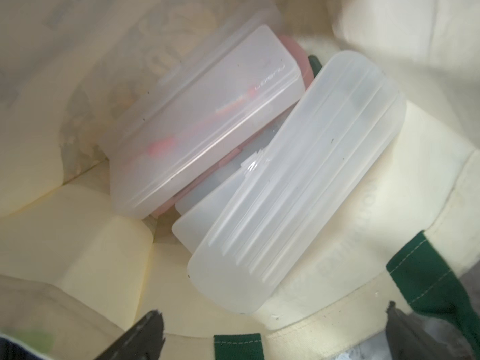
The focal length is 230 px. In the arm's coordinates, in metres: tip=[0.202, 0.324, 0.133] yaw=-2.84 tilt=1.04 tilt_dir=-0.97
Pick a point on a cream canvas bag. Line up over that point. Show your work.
Cream canvas bag: at (64, 269)
Where the gripper would land: (338, 324)
Error right in the picture ≈ -0.144 m
Error up in the picture ≈ 0.028 m
Picture right, in the arm's axes = (cos(yaw), sin(yaw)) = (cos(-2.84), sin(-2.84)) = (-0.955, -0.297)
Picture up, in the arm's axes = (-sin(yaw), cos(yaw)) = (0.297, -0.955)
Move = error right × picture right + error up × picture up = -0.144 × (-0.955, -0.297) + 0.028 × (0.297, -0.955) = (0.146, 0.016) m
Target = tip + move = (0.202, 0.324) + (0.146, 0.016) = (0.348, 0.340) m
Length of the move = √(0.146² + 0.016²) = 0.147 m
Lined up already (within 0.02 m)? 0.147 ≥ 0.02, so no
